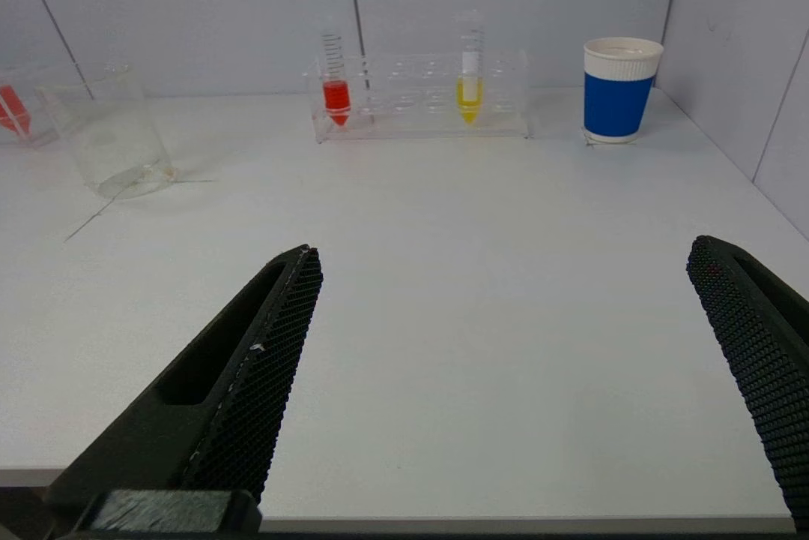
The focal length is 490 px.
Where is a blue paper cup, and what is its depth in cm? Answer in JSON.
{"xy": [622, 58], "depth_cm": 45.7}
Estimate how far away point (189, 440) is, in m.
0.07
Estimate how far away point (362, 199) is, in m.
0.44
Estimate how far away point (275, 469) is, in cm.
23.4
